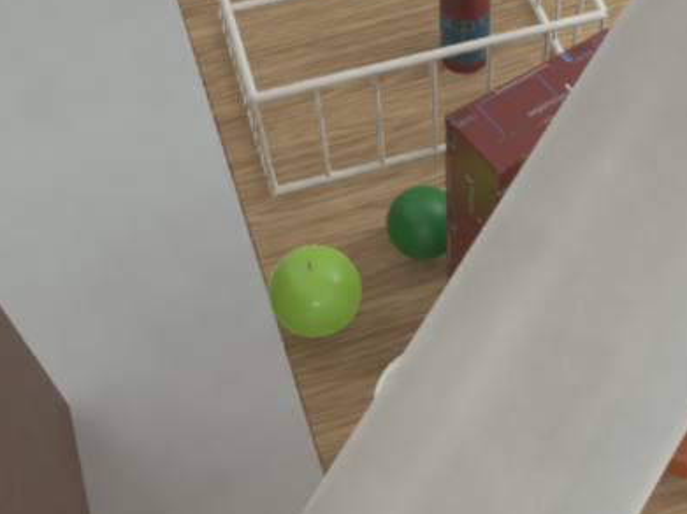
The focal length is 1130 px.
Of the pair the surface at (431,225) and the surface at (255,299), the one farther out is the surface at (255,299).
The depth gap between the ball near (419,223) and the farther surface at (533,2) is 18.7 centimetres.
The bottle near (464,11) has a depth from the camera of 98.8 centimetres.
Given the surface at (489,183) and the surface at (457,35), the farther one from the lens is the surface at (457,35).
The distance between the lens and the surface at (354,106) is 104.6 centimetres.
The range from the camera to the surface at (211,102) is 106.1 centimetres.
